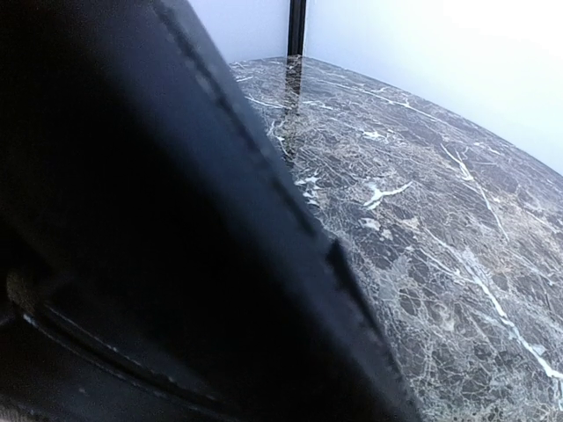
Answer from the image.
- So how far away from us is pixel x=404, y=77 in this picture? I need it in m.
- 0.525 m.
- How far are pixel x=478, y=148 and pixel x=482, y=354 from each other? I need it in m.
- 0.315 m.
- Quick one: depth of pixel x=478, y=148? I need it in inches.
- 13.5 in.
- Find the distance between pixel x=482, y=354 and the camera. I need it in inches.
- 5.2 in.
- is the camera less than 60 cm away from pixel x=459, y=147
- Yep.
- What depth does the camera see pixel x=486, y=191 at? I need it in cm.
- 26.1 cm.
